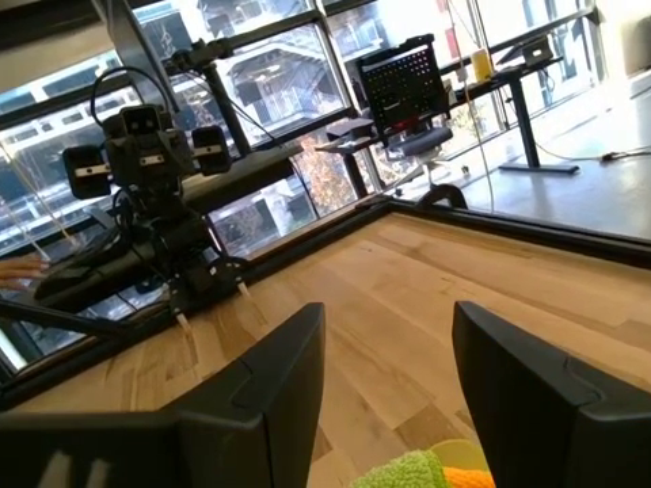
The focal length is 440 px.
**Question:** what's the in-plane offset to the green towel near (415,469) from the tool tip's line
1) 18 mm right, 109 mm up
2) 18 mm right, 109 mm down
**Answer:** 2) 18 mm right, 109 mm down

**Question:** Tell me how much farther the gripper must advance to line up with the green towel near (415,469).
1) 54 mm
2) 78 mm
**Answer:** 1) 54 mm

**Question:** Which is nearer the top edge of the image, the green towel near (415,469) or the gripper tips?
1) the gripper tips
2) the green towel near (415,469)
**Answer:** 1) the gripper tips

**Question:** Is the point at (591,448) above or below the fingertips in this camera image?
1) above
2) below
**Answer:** 2) below

